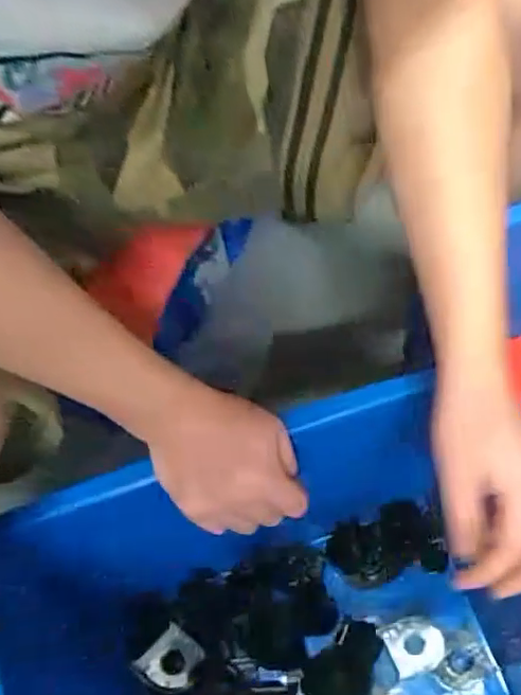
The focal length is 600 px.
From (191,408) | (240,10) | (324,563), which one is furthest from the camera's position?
(324,563)

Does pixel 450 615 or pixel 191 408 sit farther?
pixel 450 615

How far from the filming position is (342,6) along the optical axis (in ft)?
1.538

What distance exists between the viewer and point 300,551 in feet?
2.212

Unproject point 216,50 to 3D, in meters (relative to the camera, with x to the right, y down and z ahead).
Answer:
(-0.021, -0.189, 0.483)

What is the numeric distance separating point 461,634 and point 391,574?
0.104m

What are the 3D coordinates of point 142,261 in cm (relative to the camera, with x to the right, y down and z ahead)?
(-8.7, -5.9, 53.3)

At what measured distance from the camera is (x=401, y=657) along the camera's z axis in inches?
22.80

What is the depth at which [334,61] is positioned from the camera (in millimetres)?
485

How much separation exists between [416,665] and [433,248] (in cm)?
45.3

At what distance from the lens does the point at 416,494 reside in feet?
2.216

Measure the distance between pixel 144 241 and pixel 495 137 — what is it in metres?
0.285

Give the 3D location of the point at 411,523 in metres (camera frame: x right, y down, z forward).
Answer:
(0.178, 0.206, 0.661)

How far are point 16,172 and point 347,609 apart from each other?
496mm

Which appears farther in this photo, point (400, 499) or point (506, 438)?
point (400, 499)

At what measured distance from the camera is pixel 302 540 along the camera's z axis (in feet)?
2.234

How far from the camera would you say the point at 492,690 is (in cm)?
54.8

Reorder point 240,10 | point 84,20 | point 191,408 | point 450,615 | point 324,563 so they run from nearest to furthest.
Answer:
point 84,20
point 191,408
point 240,10
point 450,615
point 324,563

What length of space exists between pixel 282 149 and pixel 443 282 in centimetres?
20.7

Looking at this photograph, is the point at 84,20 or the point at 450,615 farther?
the point at 450,615

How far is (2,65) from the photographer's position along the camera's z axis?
0.954 ft

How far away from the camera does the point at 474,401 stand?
33.8 centimetres

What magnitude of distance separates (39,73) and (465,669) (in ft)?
1.987
